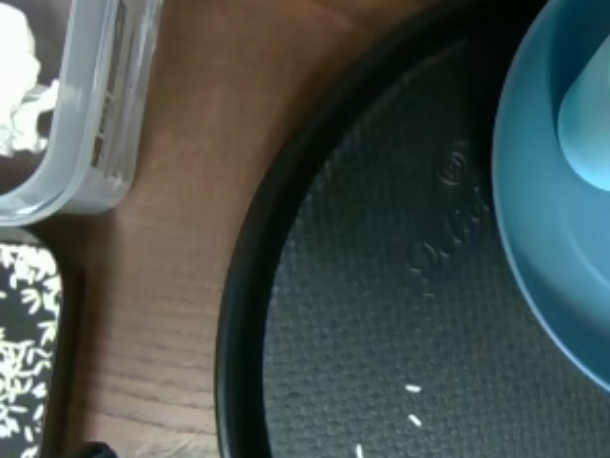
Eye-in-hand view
the point at (165,134) observed depth (cm) ... 29.3
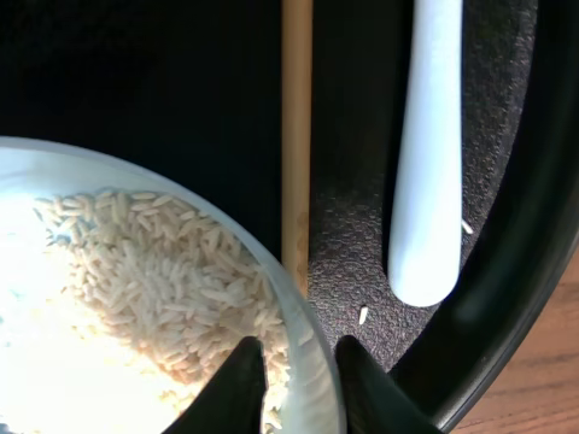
the point at (80,106) observed depth (cm) ... 10.4
